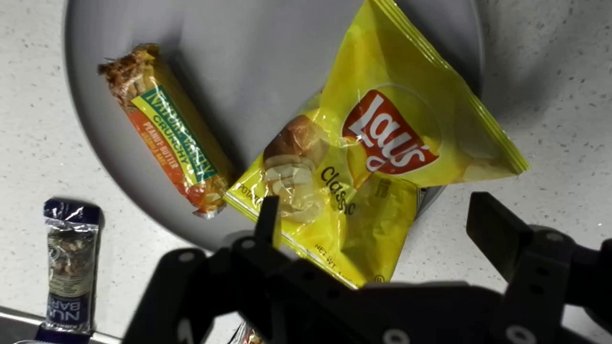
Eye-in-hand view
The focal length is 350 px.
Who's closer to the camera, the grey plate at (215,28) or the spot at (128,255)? the grey plate at (215,28)
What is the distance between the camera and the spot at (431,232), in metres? 0.274 m
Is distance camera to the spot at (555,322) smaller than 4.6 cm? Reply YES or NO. NO
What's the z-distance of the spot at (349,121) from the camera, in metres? 0.198 m
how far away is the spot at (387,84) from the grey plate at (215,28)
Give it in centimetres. 11.6 cm
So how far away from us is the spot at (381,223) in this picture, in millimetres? 222 mm
